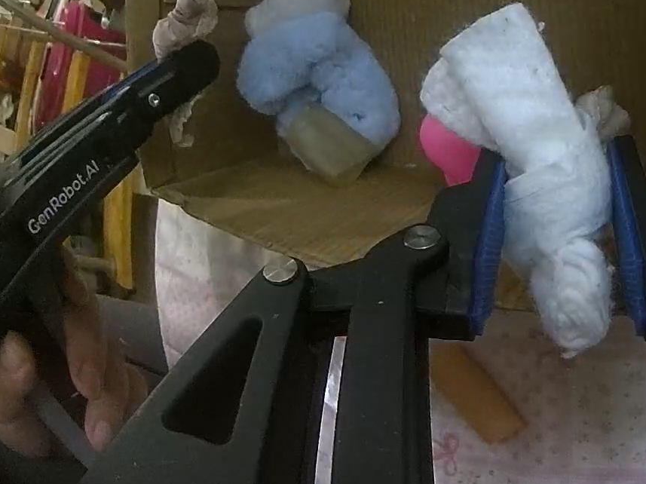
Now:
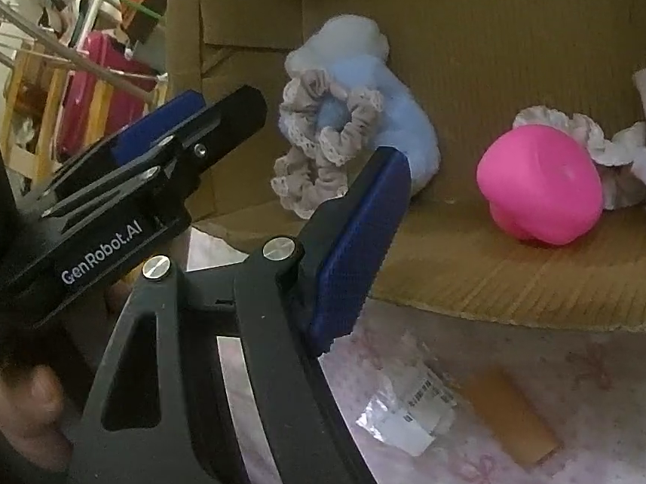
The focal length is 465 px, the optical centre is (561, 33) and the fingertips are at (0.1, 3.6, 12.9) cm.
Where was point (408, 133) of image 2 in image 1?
[368, 93]
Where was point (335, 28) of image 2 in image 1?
out of view
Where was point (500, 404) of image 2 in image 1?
[461, 380]
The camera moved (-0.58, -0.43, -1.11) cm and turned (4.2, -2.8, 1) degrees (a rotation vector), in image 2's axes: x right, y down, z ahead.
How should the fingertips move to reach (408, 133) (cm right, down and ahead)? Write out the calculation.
Match in image 1: (368, 93)
Lens distortion: too large to triangulate
Estimated depth: about 22.4 cm
Right of the camera: about -7.8 cm
Down from the camera: about 5.1 cm
From the fingertips = (right, down, depth) - fingertips = (-7.8, 5.1, 22.4) - (0.1, 3.6, 12.9) = (-7.9, 1.5, 9.5) cm
Between the fingers? no
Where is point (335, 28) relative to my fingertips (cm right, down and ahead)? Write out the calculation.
Match in image 1: out of view, so can't triangulate
Estimated depth: about 22.1 cm
Right of the camera: about -11.7 cm
Down from the camera: about -0.3 cm
From the fingertips = (right, down, depth) - fingertips = (-11.7, -0.3, 22.1) - (0.1, 3.6, 12.9) = (-11.8, -3.9, 9.2) cm
Between the fingers? no
